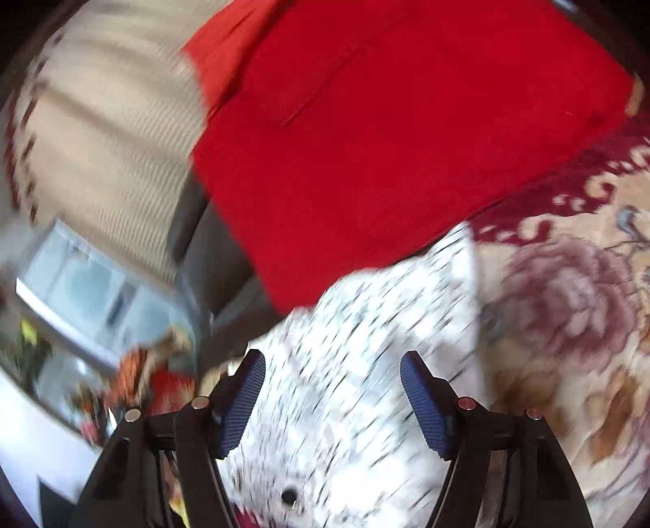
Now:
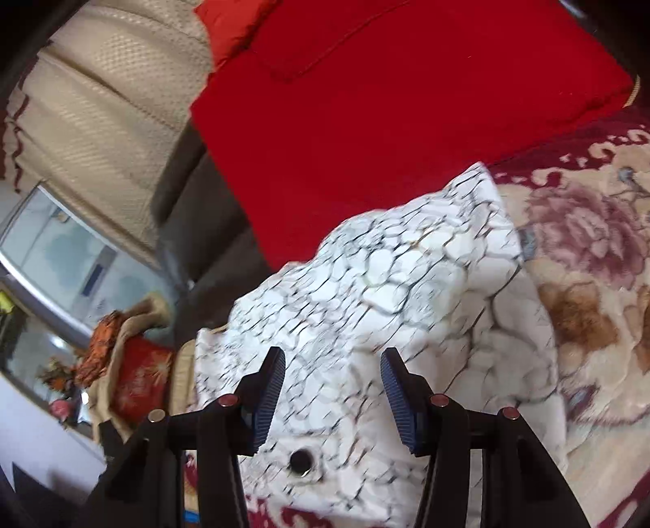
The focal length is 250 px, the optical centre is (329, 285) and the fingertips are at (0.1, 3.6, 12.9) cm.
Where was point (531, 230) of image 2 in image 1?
[503, 308]
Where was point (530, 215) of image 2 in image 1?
[507, 286]
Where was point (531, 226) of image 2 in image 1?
[505, 302]
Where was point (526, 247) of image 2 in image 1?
[492, 331]
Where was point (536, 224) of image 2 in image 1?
[510, 299]
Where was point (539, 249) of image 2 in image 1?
[506, 331]
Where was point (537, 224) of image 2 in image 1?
[512, 299]
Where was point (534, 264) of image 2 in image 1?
[496, 349]
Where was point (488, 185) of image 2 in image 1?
[464, 257]
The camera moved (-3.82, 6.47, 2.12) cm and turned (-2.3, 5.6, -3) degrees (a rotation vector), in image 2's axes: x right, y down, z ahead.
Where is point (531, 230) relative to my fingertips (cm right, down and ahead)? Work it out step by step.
Match in image 1: (503, 308)
Lens distortion: too large to triangulate
Depth by eye: about 17.7 cm
Right of the camera: about 19.4 cm
Down from the camera: about -5.3 cm
From the fingertips = (right, down, depth) - fingertips = (19.4, -5.3, 17.7) - (0.1, 3.6, 12.9) = (19.3, -8.9, 4.8) cm
Between the fingers? no
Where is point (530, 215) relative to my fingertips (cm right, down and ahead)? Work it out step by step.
Match in image 1: (507, 286)
Lens distortion: too large to triangulate
Depth by eye: about 18.5 cm
Right of the camera: about 20.4 cm
Down from the camera: about -7.2 cm
From the fingertips = (right, down, depth) - fingertips = (20.4, -7.2, 18.5) - (0.1, 3.6, 12.9) = (20.3, -10.8, 5.6) cm
Between the fingers? no
